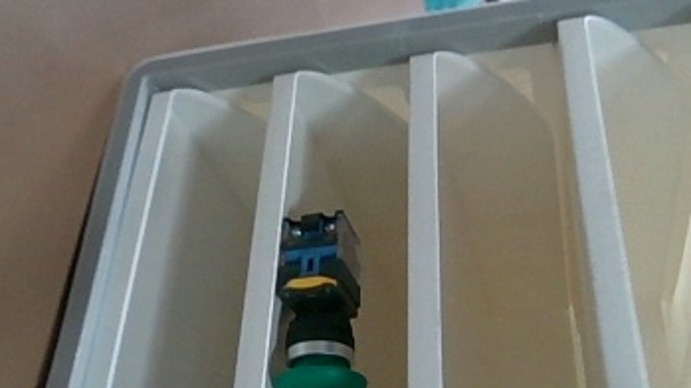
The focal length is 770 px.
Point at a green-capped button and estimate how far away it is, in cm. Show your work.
Pixel: (317, 317)
Opposite edges: (282, 307), (359, 307)
Size in the image = 359 − 282 = 77 px
Actual size ≈ 3.3 cm
Depth = focal length × actual size ÷ size in the image = 770 × 3.3 ÷ 77 = 33.0 cm
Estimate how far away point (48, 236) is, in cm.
32.3
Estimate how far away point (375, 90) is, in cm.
37.2
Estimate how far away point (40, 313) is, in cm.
31.4
